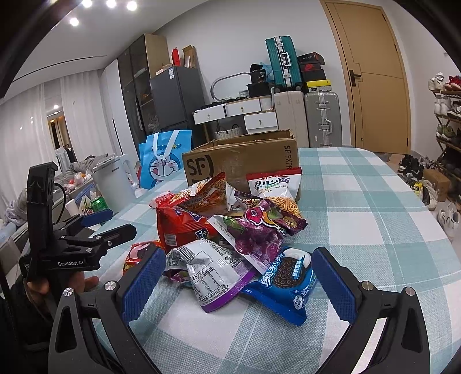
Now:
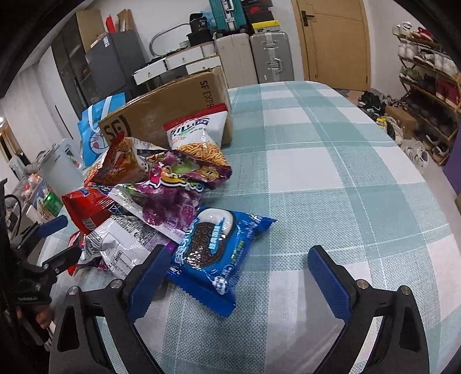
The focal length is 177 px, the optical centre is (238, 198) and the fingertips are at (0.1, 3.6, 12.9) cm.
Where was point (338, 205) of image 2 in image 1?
[379, 257]
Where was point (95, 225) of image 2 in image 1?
[176, 242]
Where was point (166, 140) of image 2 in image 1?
[248, 188]
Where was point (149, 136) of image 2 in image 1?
[231, 181]
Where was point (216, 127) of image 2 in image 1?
[294, 186]
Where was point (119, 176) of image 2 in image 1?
[206, 208]
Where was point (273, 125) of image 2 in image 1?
[331, 190]
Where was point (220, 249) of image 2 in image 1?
[300, 277]
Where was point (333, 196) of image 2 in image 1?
[376, 250]
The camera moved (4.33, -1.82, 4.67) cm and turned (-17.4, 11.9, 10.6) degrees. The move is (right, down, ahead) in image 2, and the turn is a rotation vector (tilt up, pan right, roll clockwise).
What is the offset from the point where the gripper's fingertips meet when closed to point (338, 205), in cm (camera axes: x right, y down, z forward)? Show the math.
In image 1: (379, 257)
Lens distortion: too large to triangulate
Depth ≈ 14.3 cm
Right of the camera ≈ 9.1 cm
Down from the camera ≈ 0.6 cm
From the fingertips = (right, down, depth) - fingertips = (9.1, 0.6, 14.3) - (0.1, 3.6, 12.9) = (9.0, -3.0, 1.4) cm
Between the fingers? no
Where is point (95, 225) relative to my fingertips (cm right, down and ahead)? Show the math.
In image 1: (176, 242)
Lens distortion: too large to triangulate
Depth ≈ 13.9 cm
Right of the camera ≈ -15.1 cm
Down from the camera ≈ 2.8 cm
From the fingertips = (right, down, depth) - fingertips = (-15.1, 2.8, 13.9) - (0.1, 3.6, 12.9) = (-15.2, -0.8, 1.0) cm
Between the fingers? no
